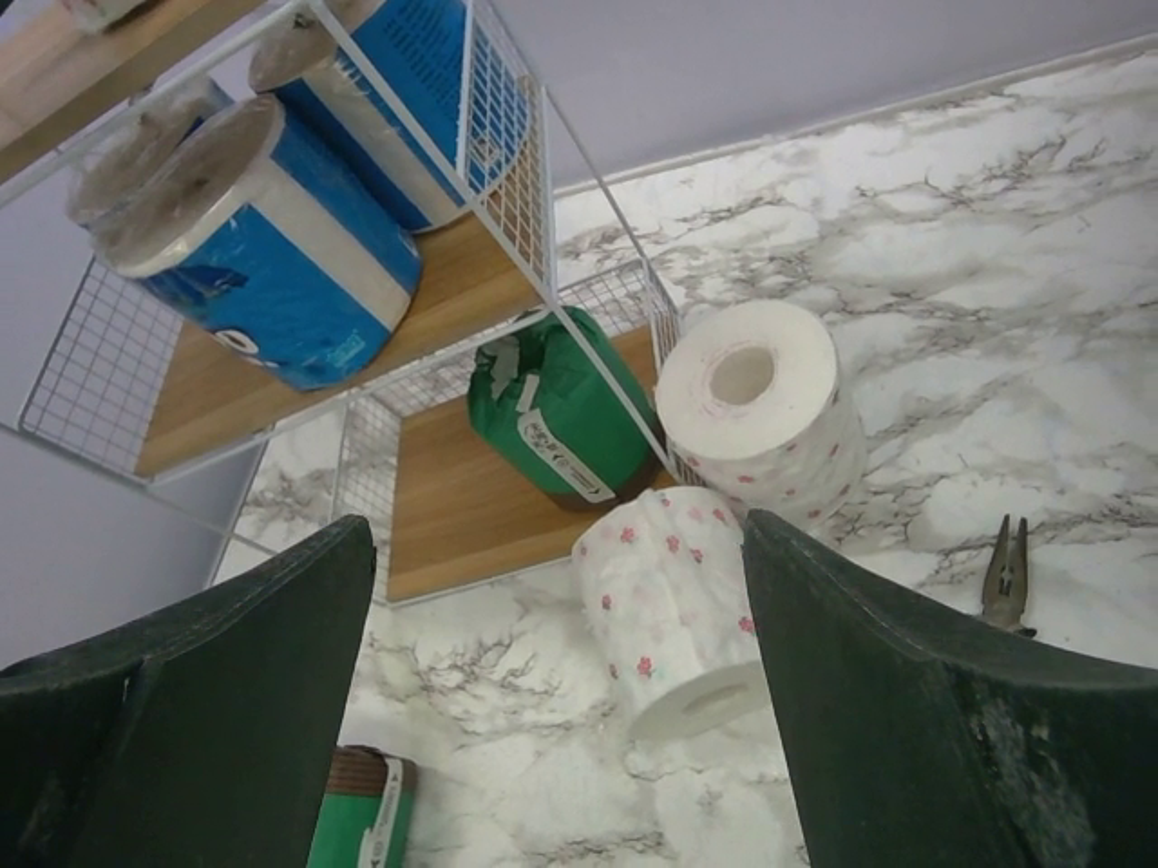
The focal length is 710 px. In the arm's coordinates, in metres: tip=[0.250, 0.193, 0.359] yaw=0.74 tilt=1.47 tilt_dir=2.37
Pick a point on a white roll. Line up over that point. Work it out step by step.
White roll: at (147, 143)
Going straight down, the gripper lands at: (855, 766)
Offset right in the picture ≈ -0.210 m
Offset up in the picture ≈ 0.238 m
Picture right, in the arm's axes = (cos(yaw), sin(yaw)) = (cos(0.74), sin(0.74)) = (0.738, 0.674)
Picture up, in the arm's axes = (-sin(yaw), cos(yaw)) = (-0.674, 0.738)
Move = offset right × picture right + offset up × picture up = -0.210 × (0.738, 0.674) + 0.238 × (-0.674, 0.738) = (-0.315, 0.034) m
New position = tip + move = (0.250, 0.193) + (-0.315, 0.034) = (-0.065, 0.227) m
Distance to move = √((-0.315)² + 0.034²) = 0.317 m
Lined up before the move (within 0.02 m)? 0.317 ≥ 0.02, so no
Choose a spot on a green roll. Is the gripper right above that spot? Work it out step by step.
Green roll: at (540, 402)
Going straight down, the gripper lands at: (855, 766)
Offset right in the picture ≈ -0.128 m
Offset up in the picture ≈ 0.207 m
Picture right, in the arm's axes = (cos(yaw), sin(yaw)) = (cos(0.74), sin(0.74)) = (0.738, 0.674)
Picture up, in the arm's axes = (-sin(yaw), cos(yaw)) = (-0.674, 0.738)
Move = offset right × picture right + offset up × picture up = -0.128 × (0.738, 0.674) + 0.207 × (-0.674, 0.738) = (-0.234, 0.066) m
New position = tip + move = (0.250, 0.193) + (-0.234, 0.066) = (0.016, 0.259) m
Distance to move = √((-0.234)² + 0.066²) = 0.243 m
Lined up (within 0.02 m)? 0.243 ≥ 0.02, so no
